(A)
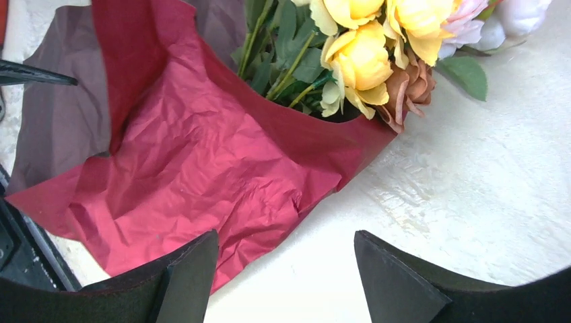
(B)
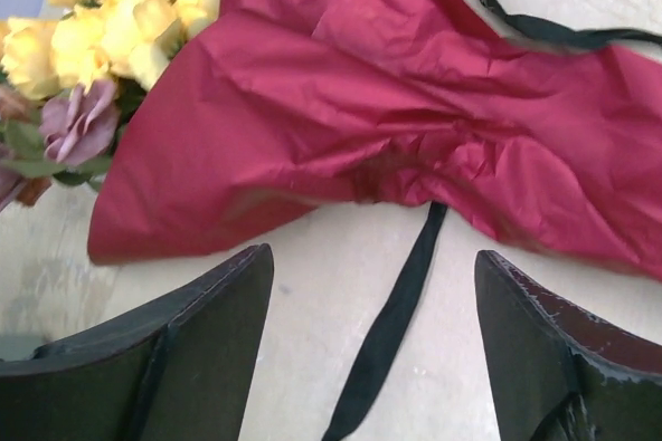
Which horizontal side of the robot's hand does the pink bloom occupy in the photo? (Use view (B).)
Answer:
left
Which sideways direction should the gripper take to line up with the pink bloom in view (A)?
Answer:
right
